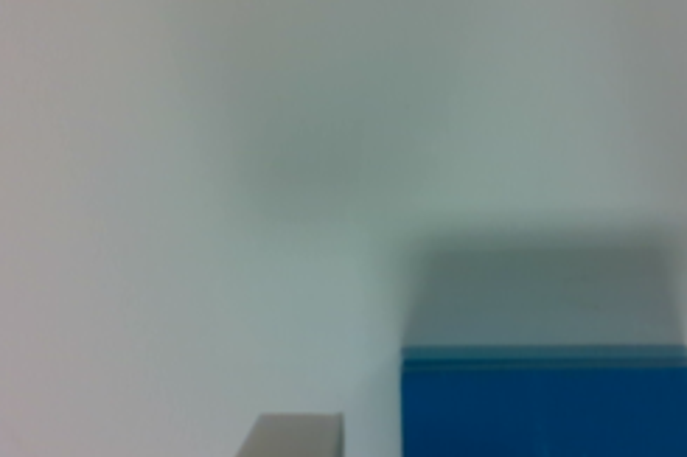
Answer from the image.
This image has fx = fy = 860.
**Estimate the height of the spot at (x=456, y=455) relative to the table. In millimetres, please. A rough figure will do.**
29

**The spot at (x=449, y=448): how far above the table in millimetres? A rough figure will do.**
29

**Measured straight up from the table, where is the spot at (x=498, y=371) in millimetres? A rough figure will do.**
28

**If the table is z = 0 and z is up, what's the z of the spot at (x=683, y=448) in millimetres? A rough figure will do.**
29

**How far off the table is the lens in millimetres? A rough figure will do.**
200

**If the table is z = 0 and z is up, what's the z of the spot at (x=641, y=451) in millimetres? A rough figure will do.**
29

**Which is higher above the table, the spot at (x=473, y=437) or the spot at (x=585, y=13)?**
spot at (x=473, y=437)

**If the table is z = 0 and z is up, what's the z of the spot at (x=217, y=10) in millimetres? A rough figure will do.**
0

